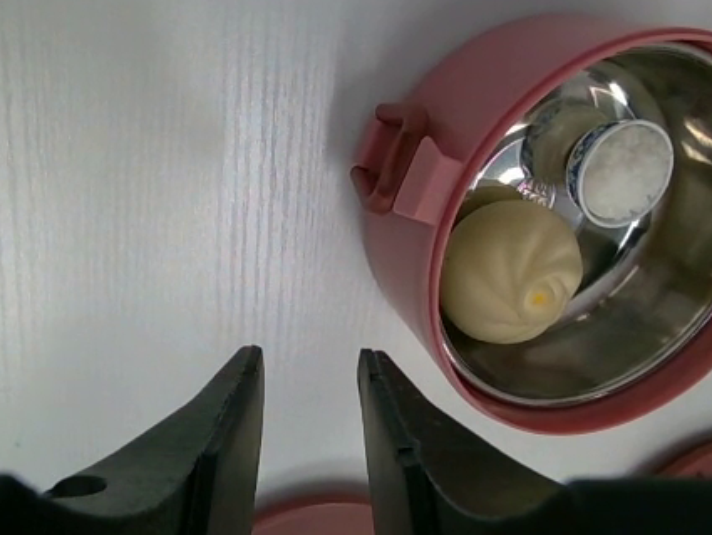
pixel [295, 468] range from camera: 29.9cm
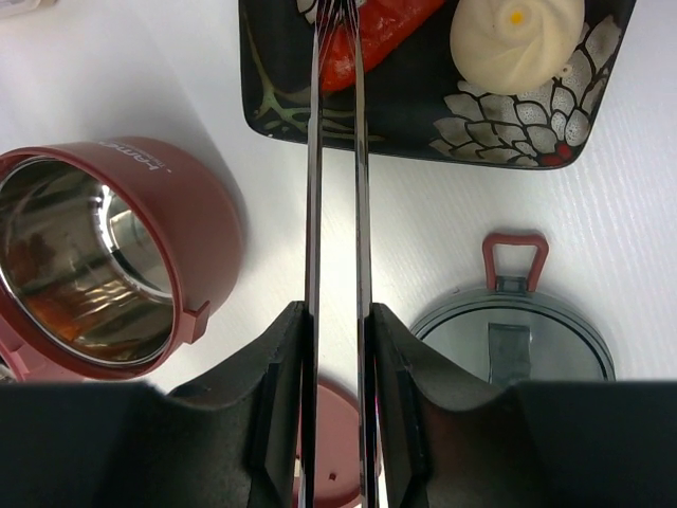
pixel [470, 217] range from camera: 26.0cm
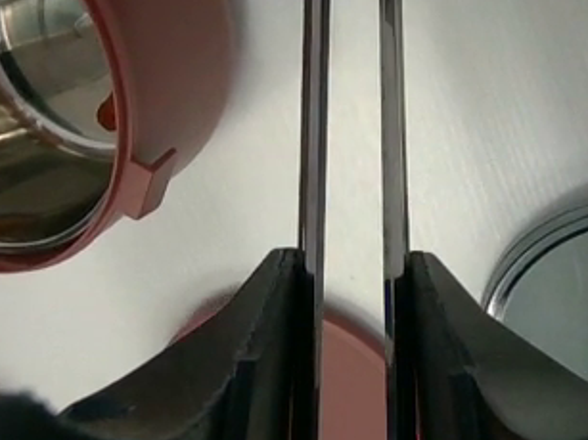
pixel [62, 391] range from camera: 44.8cm
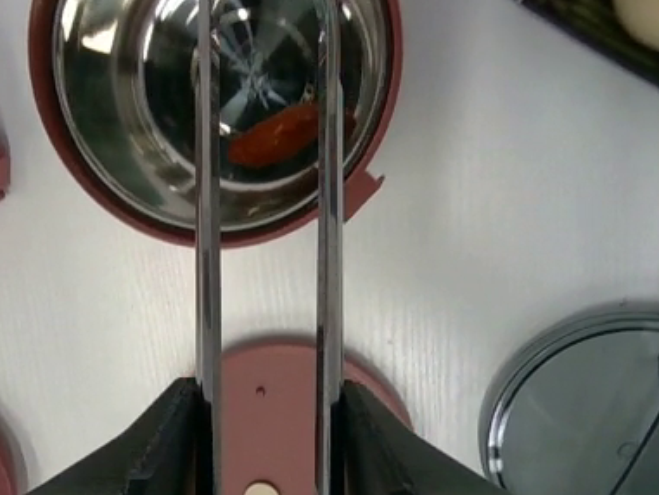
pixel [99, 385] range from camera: 38.7cm
